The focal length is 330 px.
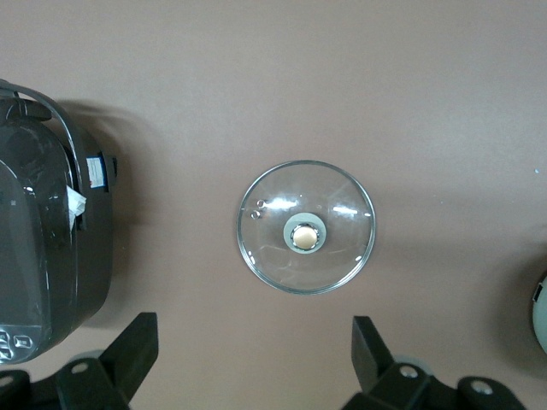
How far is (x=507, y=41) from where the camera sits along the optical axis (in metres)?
0.521

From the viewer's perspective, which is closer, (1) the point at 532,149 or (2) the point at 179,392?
(1) the point at 532,149

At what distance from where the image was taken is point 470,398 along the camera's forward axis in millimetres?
92

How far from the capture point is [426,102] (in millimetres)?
542

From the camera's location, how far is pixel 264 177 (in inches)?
22.67

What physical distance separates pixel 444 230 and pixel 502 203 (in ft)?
0.350

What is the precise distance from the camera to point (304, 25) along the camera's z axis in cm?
53.3

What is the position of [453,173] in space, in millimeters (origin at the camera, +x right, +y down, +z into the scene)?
(300, -59, 558)

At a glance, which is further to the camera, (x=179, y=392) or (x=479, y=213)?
(x=179, y=392)

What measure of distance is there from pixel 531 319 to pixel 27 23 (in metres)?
1.013

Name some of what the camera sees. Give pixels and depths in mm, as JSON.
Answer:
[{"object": "rice cooker", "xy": [55, 231], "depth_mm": 428}]

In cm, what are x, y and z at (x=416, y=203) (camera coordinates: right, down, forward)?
(24.2, -0.9, 57.0)

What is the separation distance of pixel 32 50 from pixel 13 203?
1.050ft

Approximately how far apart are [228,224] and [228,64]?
272 millimetres

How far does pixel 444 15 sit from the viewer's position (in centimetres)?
52.0

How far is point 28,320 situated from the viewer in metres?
0.436

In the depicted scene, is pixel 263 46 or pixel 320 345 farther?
pixel 320 345

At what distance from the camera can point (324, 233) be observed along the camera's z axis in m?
0.553
